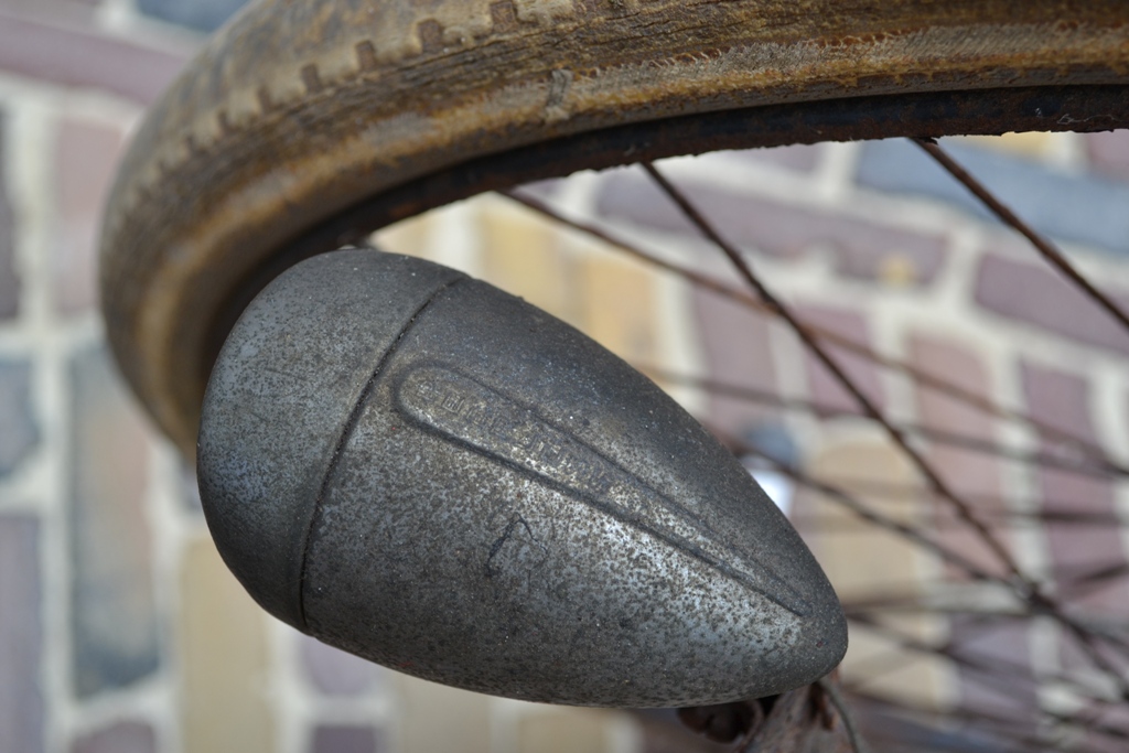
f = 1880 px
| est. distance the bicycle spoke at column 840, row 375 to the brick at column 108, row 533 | 0.47 m |
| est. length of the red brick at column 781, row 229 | 0.20 m |
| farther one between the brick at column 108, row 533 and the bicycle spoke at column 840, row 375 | The brick |
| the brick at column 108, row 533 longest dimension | 0.16 m |
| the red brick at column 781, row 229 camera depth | 1.08 m |
